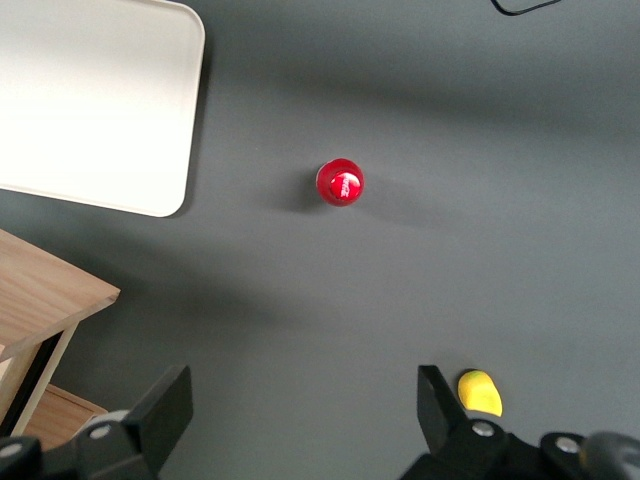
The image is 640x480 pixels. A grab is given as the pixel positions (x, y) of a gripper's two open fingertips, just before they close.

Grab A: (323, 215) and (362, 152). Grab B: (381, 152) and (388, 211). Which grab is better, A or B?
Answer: A

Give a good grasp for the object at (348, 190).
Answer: [[336, 213], [342, 149]]

